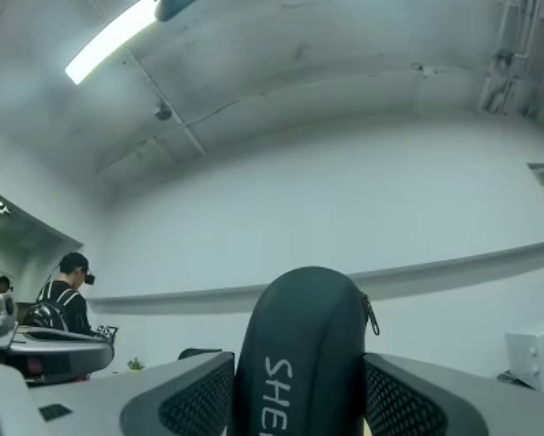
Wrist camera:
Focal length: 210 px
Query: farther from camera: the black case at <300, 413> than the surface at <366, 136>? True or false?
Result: False.
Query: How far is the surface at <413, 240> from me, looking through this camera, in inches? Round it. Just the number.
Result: 44
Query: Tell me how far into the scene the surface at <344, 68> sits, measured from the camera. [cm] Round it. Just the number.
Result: 172
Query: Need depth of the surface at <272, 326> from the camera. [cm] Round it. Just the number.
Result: 9
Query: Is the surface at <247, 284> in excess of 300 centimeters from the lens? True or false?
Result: False.
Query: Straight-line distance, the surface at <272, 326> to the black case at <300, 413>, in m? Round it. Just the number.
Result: 0.04
